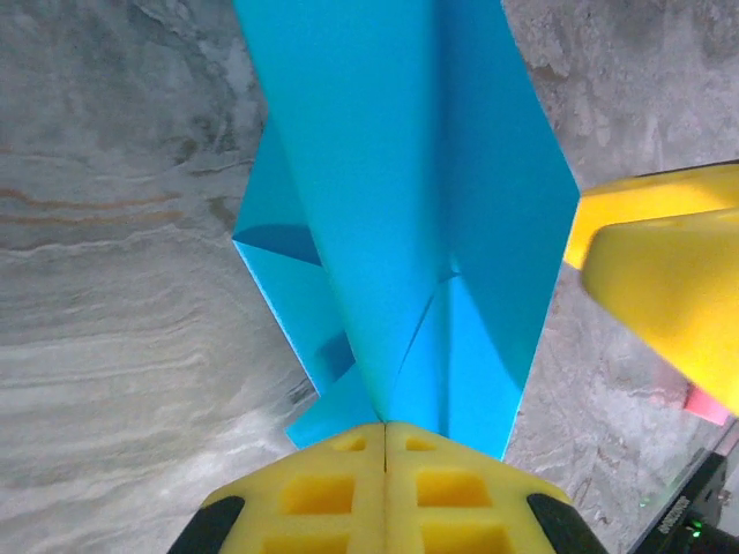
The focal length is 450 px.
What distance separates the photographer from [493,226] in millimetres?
109

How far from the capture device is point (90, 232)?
0.08 m

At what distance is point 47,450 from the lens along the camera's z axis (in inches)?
3.14

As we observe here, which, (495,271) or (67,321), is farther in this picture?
(495,271)

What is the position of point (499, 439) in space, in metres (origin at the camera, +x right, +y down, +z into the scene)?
(0.033, 0.043, 0.119)

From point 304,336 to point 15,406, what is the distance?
55mm

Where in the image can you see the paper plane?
[404, 173]

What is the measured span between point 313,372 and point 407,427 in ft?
0.11

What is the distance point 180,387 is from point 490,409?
0.246 ft

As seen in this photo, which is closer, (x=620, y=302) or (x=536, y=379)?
(x=620, y=302)

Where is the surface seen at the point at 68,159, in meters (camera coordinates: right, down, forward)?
(-0.052, -0.020, 0.075)

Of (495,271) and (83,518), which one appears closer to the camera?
(83,518)

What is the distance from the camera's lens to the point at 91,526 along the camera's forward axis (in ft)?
0.28

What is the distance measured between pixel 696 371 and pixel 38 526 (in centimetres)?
12.3

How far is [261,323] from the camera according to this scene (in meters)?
0.10

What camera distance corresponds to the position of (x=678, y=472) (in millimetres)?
323

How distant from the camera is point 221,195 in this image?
0.09 m

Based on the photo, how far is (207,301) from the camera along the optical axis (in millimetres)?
94
